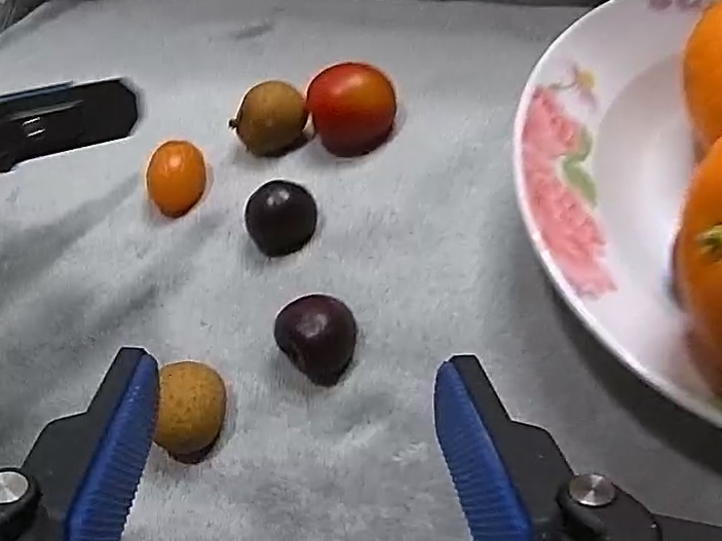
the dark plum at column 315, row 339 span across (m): 0.025
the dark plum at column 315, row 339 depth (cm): 17.1
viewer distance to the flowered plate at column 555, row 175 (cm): 16.7
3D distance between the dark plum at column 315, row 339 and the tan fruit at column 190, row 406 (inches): 1.6
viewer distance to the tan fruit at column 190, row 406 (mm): 167
